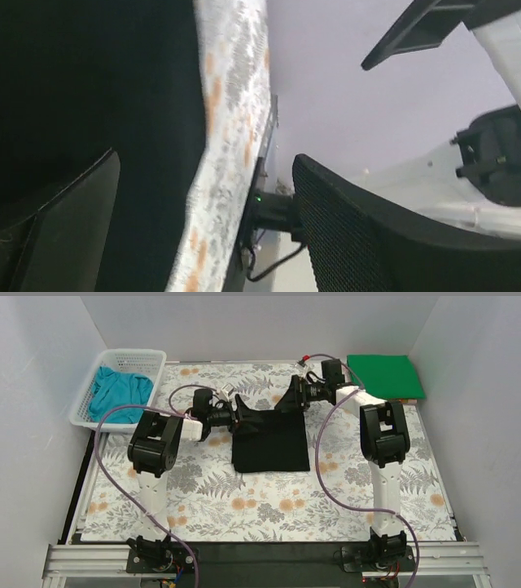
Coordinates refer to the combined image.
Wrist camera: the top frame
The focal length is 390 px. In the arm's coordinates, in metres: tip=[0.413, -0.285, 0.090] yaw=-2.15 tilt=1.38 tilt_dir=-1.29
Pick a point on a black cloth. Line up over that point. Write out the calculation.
Black cloth: pixel (47, 23)
Going straight down, the gripper lands at: (77, 153)
Gap right in the image ≈ -0.019 m
Gap up in the image ≈ 0.052 m
Image right, in the arm's axes = (cos(yaw), sin(yaw)) = (cos(-2.15), sin(-2.15)) = (-0.547, -0.837)
Image up, in the arm's axes = (-sin(yaw), cos(yaw)) = (0.837, -0.547)
Move = gap right × image right + gap up × image up = -0.019 × (-0.547, -0.837) + 0.052 × (0.837, -0.547) = (0.054, -0.013) m
New position = tip + move = (0.413, -0.285) + (0.054, -0.013) = (0.467, -0.298) m
Length of the move = √(0.054² + (-0.013)²) = 0.056 m
Lined up before moving (within 0.02 m)? 0.056 ≥ 0.02, so no
